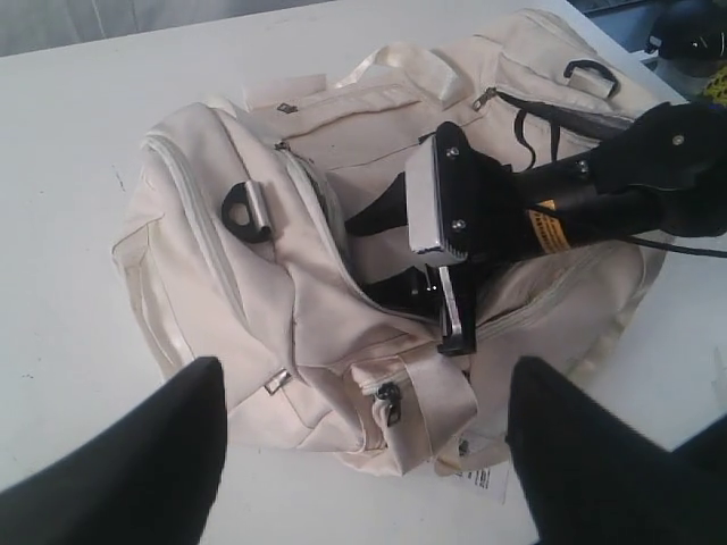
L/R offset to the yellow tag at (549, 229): 10.7 cm to the right
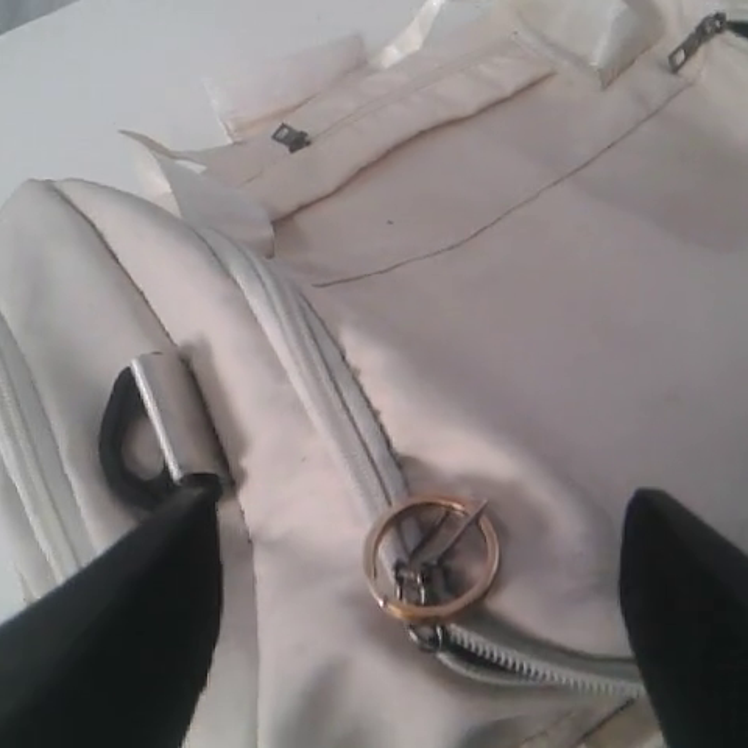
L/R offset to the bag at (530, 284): 5.3 cm to the right
